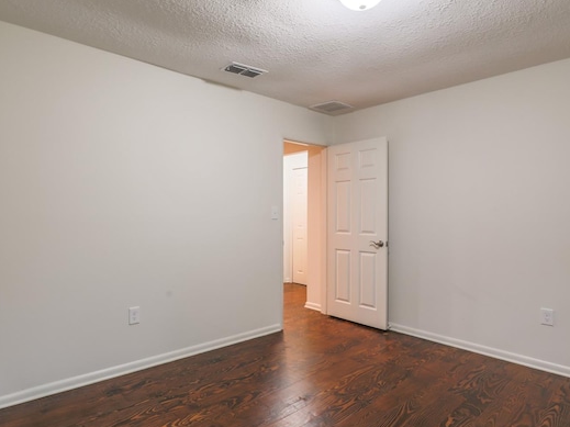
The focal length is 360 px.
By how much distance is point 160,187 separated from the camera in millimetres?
2910

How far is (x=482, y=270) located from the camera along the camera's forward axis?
3267 mm

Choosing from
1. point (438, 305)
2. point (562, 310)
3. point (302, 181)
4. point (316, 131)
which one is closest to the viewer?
point (562, 310)

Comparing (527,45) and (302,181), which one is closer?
(527,45)

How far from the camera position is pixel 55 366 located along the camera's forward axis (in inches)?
94.0

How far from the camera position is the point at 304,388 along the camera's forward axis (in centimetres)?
253

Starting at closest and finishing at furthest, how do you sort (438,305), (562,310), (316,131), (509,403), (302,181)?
(509,403), (562,310), (438,305), (316,131), (302,181)

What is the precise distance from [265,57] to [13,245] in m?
2.16

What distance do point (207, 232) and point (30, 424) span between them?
68.9 inches

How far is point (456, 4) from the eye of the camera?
208 cm

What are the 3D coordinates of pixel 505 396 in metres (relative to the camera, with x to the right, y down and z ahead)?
(1.46, 1.22, 2.48)

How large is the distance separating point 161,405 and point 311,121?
124 inches

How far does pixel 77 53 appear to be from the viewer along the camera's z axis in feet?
8.11

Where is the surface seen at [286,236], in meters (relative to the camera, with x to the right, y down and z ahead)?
(0.01, 0.41, 6.54)

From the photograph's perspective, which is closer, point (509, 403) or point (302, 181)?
point (509, 403)

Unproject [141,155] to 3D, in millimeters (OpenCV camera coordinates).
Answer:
(-1133, -458, 2799)

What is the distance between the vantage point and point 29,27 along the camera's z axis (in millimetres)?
2260

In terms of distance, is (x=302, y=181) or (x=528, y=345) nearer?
(x=528, y=345)

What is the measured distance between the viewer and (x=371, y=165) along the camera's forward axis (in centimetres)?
390

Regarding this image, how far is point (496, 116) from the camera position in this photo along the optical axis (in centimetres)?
318

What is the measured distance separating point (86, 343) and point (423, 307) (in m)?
3.00

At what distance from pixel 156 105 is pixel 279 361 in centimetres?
231

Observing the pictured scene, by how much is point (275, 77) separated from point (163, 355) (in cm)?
252
